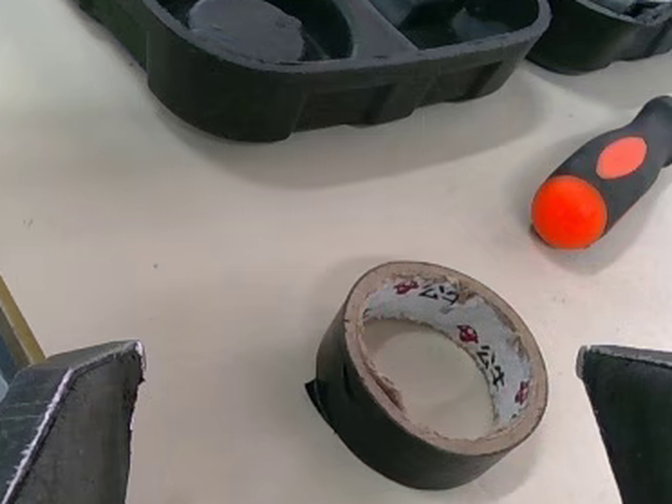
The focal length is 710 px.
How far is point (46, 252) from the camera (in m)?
0.164
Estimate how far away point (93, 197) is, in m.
0.177
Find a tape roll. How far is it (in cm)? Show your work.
Pixel: (354, 398)
Edges: (348, 296), (505, 453)
Span in pixels = √((505 − 348)² + (453 − 296)²) = 222 px
Physical span ≈ 4.8 cm
Depth = focal length × physical span ÷ span in pixels = 710 × 4.8 ÷ 222 = 15.4 cm
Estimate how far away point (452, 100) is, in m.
0.238
